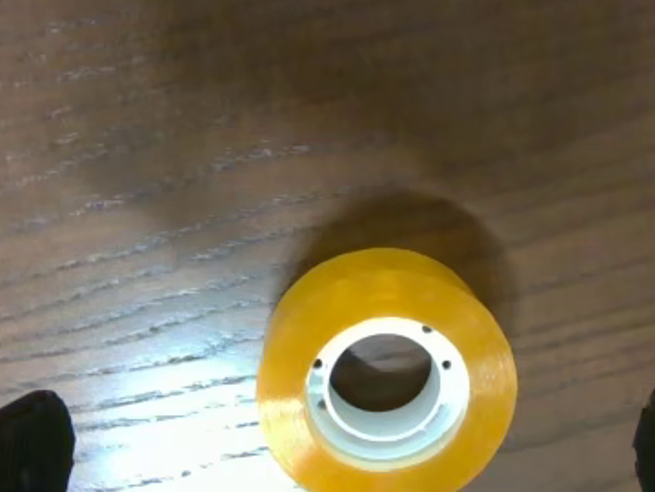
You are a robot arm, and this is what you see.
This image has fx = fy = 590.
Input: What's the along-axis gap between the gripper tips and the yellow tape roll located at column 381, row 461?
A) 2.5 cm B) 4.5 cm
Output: A
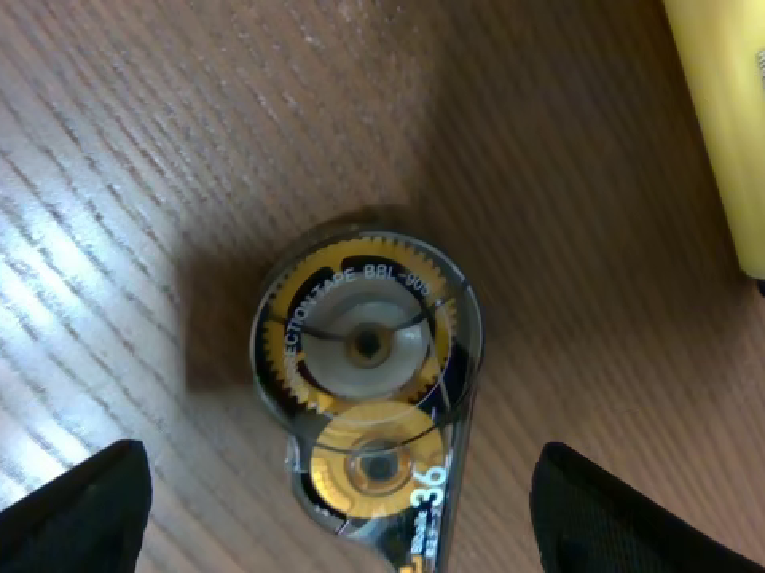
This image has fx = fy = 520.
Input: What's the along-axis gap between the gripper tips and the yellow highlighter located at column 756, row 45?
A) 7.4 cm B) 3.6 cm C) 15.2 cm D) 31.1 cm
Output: B
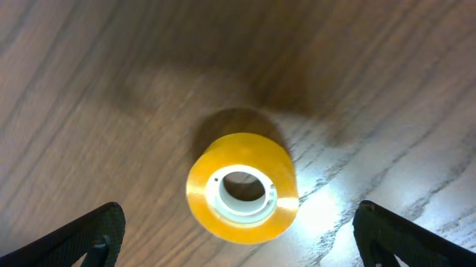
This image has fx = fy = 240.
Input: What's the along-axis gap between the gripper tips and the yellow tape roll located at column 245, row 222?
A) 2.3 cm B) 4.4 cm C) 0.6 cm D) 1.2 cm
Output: A
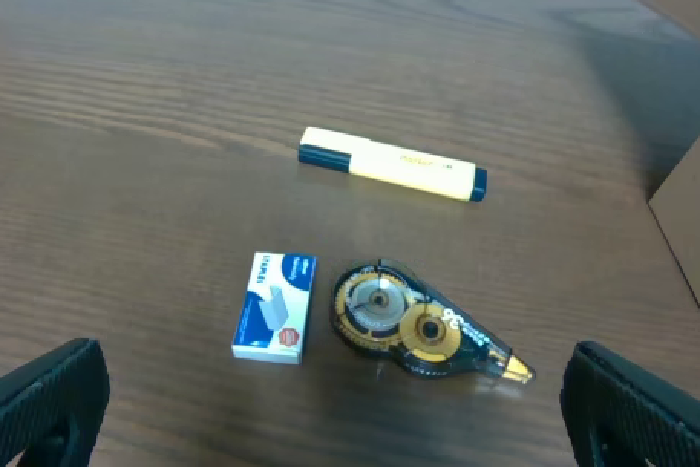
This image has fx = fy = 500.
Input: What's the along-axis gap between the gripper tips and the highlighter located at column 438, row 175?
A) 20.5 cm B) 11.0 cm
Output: A
